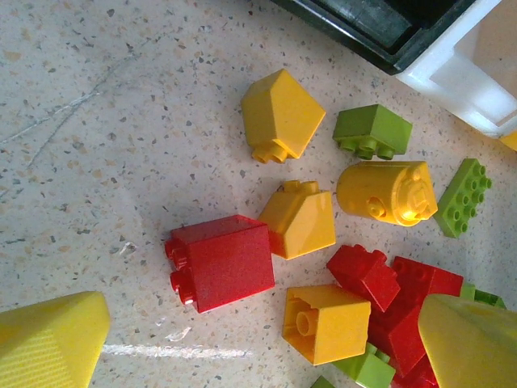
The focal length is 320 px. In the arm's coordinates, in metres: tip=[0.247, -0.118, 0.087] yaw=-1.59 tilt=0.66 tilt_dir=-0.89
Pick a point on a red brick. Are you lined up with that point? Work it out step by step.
Red brick: pixel (222, 262)
Going straight down, the gripper lands at: (207, 267)
Gap right in the picture ≈ 0.007 m
Gap up in the picture ≈ 0.001 m
Picture right, in the arm's axes = (cos(yaw), sin(yaw)) = (cos(-1.59), sin(-1.59)) = (-0.019, -1.000)
Picture up, in the arm's axes = (-sin(yaw), cos(yaw)) = (1.000, -0.019)
Move = gap right × picture right + gap up × picture up = 0.007 × (-0.019, -1.000) + 0.001 × (1.000, -0.019) = (0.001, -0.007) m
New position = tip + move = (0.247, -0.118) + (0.001, -0.007) = (0.248, -0.125) m
Distance to move = √(0.001² + (-0.007)²) = 0.007 m
Lined up (within 0.02 m)? 0.007 < 0.02, so yes
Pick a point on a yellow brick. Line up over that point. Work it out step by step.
Yellow brick: pixel (327, 324)
Going straight down, the gripper lands at: (207, 267)
Gap right in the picture ≈ 0.067 m
Gap up in the picture ≈ -0.041 m
Picture right, in the arm's axes = (cos(yaw), sin(yaw)) = (cos(-1.59), sin(-1.59)) = (-0.019, -1.000)
Picture up, in the arm's axes = (-sin(yaw), cos(yaw)) = (1.000, -0.019)
Move = gap right × picture right + gap up × picture up = 0.067 × (-0.019, -1.000) + (-0.041) × (1.000, -0.019) = (-0.042, -0.066) m
New position = tip + move = (0.247, -0.118) + (-0.042, -0.066) = (0.205, -0.184) m
Distance to move = √((-0.042)² + (-0.066)²) = 0.078 m
Lined up before the move (within 0.02 m)? 0.078 ≥ 0.02, so no
